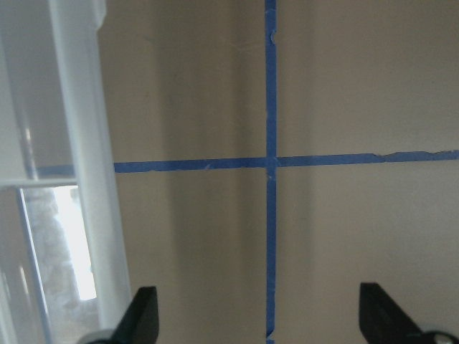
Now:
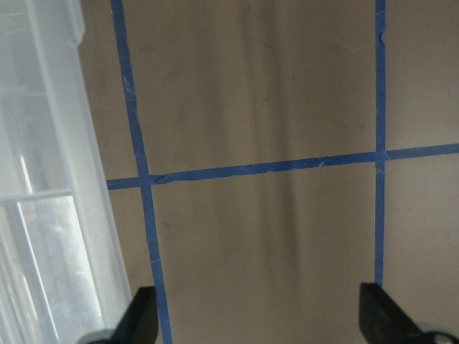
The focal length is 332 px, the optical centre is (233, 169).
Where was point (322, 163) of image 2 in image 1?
[209, 166]
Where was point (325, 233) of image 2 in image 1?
[213, 236]
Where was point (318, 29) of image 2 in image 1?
[202, 24]
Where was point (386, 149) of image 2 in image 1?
[277, 155]
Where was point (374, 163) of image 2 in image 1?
[264, 169]
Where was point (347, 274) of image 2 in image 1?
[237, 280]
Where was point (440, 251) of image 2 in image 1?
[335, 262]
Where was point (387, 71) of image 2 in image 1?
[278, 74]
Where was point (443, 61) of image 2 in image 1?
[339, 67]
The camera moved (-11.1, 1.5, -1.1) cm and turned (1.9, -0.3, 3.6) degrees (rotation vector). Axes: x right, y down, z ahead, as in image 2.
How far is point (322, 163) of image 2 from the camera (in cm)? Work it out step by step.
Same point in image 1: (209, 166)
Lens distortion: small
Corrected for the turn = (209, 166) rotated by (-1.9, 0.3, -3.6) degrees = (211, 178)
Disparity in x = 211 - 322 = -111 px
Pixels from centre = 211 - 233 = -22 px
Depth = (focal length · move right - pixels from centre · move ahead) / disparity = (332 · (-11.1) - (-22) · (-1.1)) / (-111) = (-3685.2 - 24.2) / (-111) = -3709.4 / (-111) = 33.4 cm
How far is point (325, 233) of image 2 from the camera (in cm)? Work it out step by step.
Same point in image 1: (213, 236)
Lens distortion: small
Corrected for the turn = (213, 236) rotated by (-1.9, 0.3, -3.6) degrees = (219, 249)
Disparity in x = 219 - 325 = -106 px
Pixels from centre = 219 - 233 = -14 px
Depth = (focal length · move right - pixels from centre · move ahead) / disparity = (332 · (-11.1) - (-14) · (-1.1)) / (-106) = (-3685.2 - 15.4) / (-106) = -3700.6 / (-106) = 34.9 cm
